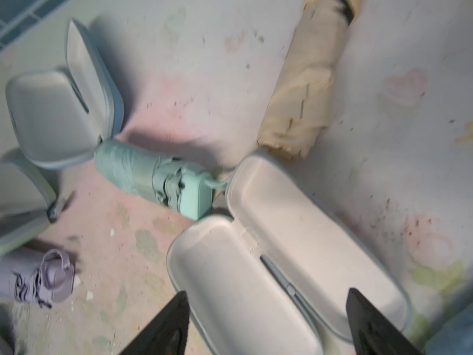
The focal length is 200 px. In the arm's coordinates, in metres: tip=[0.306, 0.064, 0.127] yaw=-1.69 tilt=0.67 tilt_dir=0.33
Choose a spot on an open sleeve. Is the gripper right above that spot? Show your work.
Open sleeve: pixel (283, 246)
Going straight down, the gripper lands at: (301, 252)
Error right in the picture: about -0.019 m
Error up in the picture: about 0.005 m
Picture right, in the arm's axes = (cos(yaw), sin(yaw)) = (cos(-1.69), sin(-1.69)) = (-0.119, -0.993)
Picture up, in the arm's axes = (-sin(yaw), cos(yaw)) = (0.993, -0.119)
Move = error right * picture right + error up * picture up = -0.019 * (-0.119, -0.993) + 0.005 * (0.993, -0.119) = (0.007, 0.018) m
New position = tip + move = (0.306, 0.064) + (0.007, 0.018) = (0.313, 0.082) m
Distance to move = sqrt(0.007^2 + 0.018^2) = 0.019 m
Lined up (within 0.02 m)? 0.019 < 0.02, so yes
